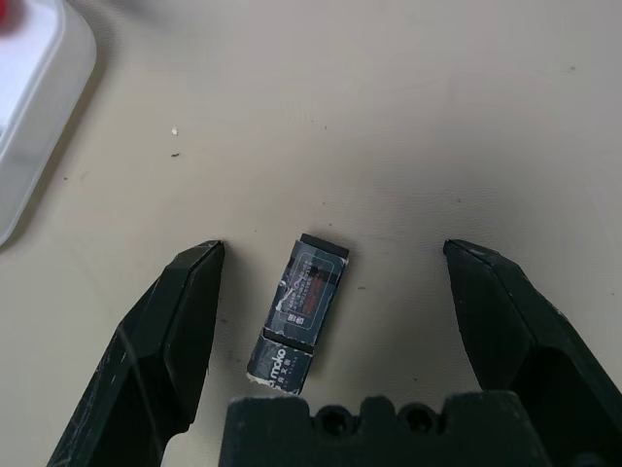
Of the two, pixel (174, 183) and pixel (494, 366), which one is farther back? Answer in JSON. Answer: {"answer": "pixel (174, 183)"}
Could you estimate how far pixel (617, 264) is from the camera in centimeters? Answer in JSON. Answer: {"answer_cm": 11.6}
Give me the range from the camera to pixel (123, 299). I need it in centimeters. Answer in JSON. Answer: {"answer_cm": 11.5}
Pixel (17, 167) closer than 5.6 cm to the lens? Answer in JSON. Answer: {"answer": false}
